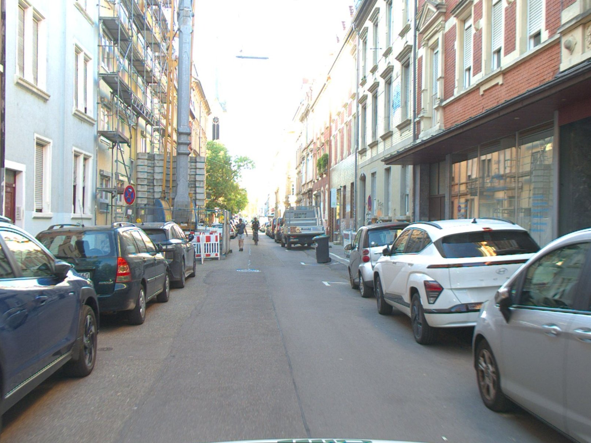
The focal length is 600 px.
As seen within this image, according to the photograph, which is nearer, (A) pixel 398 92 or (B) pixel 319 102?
(A) pixel 398 92

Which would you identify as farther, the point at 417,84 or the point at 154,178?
the point at 154,178

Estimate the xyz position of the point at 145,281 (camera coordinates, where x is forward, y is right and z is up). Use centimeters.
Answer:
(953, -240, -92)

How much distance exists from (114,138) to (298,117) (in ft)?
176

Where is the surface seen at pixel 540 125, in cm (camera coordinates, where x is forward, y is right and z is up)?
(1280, 526, 196)

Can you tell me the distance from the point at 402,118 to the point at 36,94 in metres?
13.7

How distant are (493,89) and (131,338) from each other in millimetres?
10950

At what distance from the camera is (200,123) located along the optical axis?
6671 cm

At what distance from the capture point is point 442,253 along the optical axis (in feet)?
25.2

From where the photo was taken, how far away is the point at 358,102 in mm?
33578

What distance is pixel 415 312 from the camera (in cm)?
847

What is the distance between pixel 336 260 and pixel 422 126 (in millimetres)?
6259

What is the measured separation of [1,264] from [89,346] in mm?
1981

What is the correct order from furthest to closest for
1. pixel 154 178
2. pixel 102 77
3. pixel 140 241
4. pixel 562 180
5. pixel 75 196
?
pixel 154 178, pixel 102 77, pixel 75 196, pixel 562 180, pixel 140 241

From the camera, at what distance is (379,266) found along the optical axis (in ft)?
35.3

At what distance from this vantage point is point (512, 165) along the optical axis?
47.5 feet

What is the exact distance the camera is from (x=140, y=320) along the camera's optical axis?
29.5 ft

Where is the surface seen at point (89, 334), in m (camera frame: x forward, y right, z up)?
(6.06, -2.10, -1.10)

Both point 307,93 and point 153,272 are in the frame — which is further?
point 307,93

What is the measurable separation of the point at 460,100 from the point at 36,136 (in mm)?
12068

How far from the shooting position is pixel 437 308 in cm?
755

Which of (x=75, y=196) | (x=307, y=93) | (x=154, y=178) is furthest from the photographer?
(x=307, y=93)

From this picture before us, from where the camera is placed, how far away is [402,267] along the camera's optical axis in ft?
30.0
